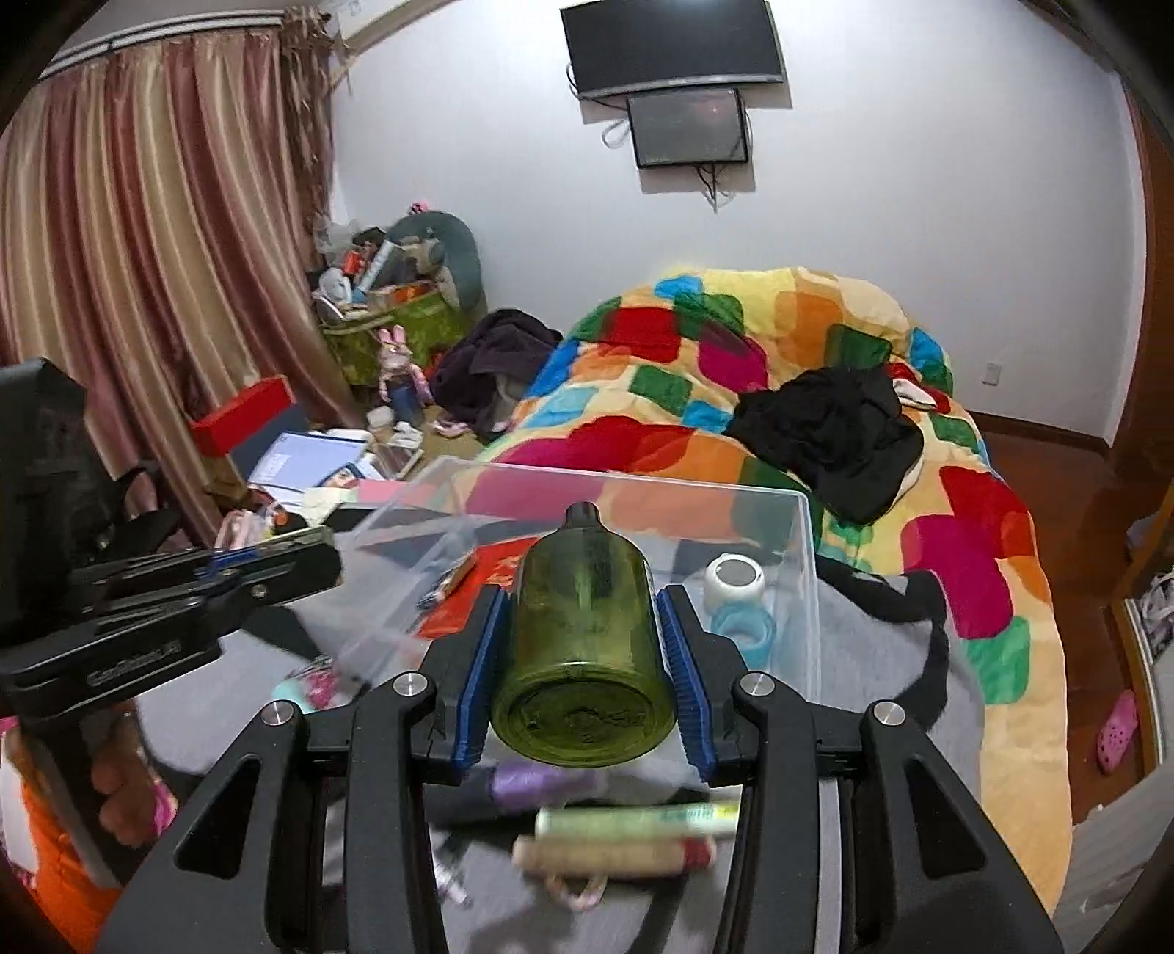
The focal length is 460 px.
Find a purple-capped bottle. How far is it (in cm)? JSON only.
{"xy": [529, 781], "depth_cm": 15.7}
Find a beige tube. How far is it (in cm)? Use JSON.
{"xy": [608, 855], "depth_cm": 13.4}
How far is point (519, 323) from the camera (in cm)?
111.3
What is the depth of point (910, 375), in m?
0.675
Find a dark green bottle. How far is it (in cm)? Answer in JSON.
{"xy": [582, 652], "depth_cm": 8.6}
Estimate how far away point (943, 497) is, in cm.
44.5
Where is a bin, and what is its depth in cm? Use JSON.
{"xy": [807, 587], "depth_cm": 18.3}
